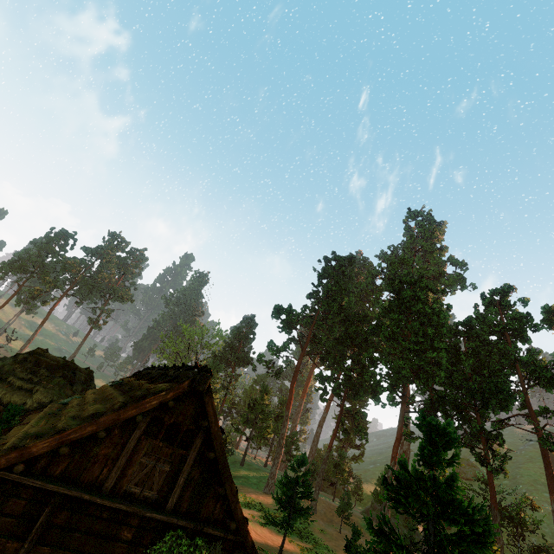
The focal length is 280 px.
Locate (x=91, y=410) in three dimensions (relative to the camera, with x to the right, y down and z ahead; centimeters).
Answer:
(-585, 422, 873)

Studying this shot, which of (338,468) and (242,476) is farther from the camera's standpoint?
(338,468)

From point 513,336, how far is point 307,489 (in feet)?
97.3

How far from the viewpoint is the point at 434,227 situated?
5909cm

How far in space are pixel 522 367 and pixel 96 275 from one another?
7998cm

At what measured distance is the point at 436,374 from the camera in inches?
1072

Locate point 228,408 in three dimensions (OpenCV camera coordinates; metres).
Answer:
(-9.54, 26.04, 55.00)

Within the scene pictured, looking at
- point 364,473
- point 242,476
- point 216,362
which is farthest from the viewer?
point 364,473

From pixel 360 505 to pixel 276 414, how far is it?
66.1 ft

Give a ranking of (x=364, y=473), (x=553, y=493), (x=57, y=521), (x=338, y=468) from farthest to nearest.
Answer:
(x=364, y=473)
(x=338, y=468)
(x=553, y=493)
(x=57, y=521)

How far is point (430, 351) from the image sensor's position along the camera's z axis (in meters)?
28.8

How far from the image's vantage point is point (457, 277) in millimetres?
51719

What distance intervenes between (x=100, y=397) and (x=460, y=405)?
1274 inches

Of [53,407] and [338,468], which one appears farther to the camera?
[338,468]

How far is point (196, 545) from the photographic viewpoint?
28.9 feet

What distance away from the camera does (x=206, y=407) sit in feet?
32.3

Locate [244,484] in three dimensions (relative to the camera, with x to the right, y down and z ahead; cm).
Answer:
(-389, 2486, 3322)

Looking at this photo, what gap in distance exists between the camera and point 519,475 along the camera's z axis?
4825 cm

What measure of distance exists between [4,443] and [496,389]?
1324 inches

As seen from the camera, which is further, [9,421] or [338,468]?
[338,468]

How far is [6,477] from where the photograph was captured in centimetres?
693

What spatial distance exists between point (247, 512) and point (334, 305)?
26.2 metres

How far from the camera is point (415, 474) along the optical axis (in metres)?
10.2
